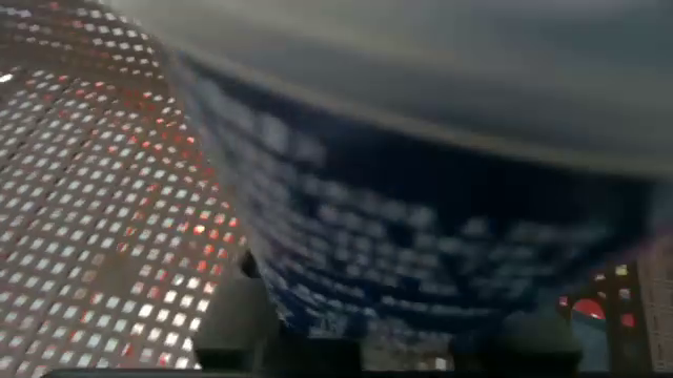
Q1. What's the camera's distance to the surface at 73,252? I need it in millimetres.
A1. ~222mm

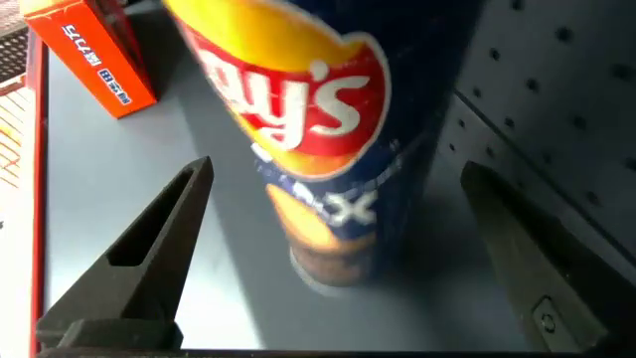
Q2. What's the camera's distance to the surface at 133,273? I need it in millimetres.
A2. ~74mm

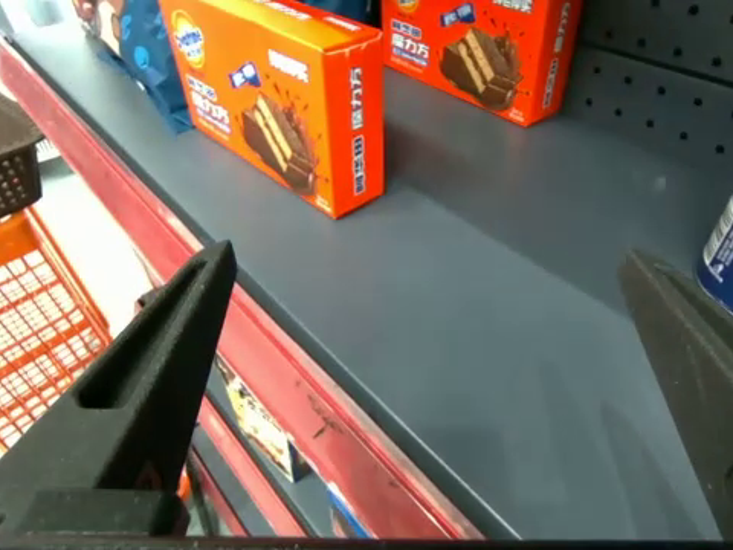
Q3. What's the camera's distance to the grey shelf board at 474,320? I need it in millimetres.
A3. ~263mm

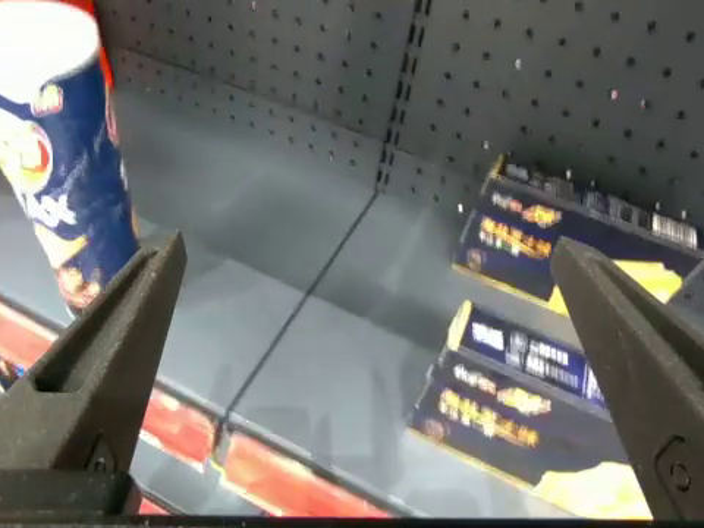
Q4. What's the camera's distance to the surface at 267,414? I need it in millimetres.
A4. ~336mm

